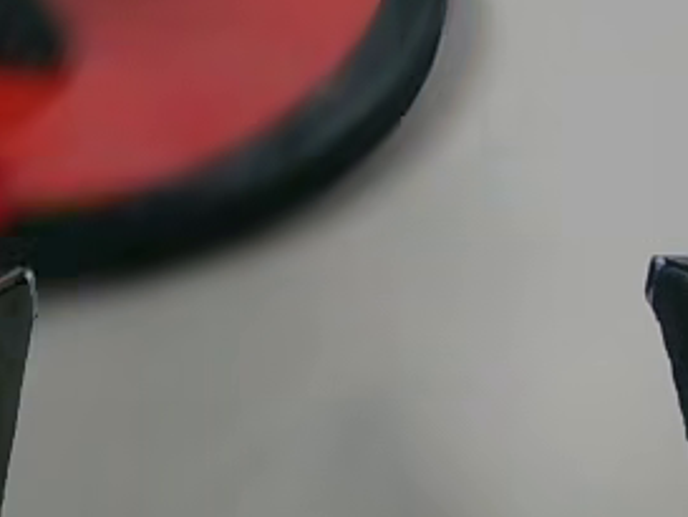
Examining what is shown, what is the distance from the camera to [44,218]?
207mm

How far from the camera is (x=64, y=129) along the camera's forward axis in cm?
21.9

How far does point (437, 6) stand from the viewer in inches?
9.90

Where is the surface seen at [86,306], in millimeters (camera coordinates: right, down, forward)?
(-56, 10, 213)

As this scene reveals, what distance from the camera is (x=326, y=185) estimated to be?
0.759 feet

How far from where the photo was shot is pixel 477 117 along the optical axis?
253 millimetres

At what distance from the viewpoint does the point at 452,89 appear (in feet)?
0.842

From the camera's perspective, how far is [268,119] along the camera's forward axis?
0.226 meters

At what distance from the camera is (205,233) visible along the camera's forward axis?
21.8cm

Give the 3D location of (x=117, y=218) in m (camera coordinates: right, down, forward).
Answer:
(-0.049, -0.009, 0.210)

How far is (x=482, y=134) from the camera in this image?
0.250 metres
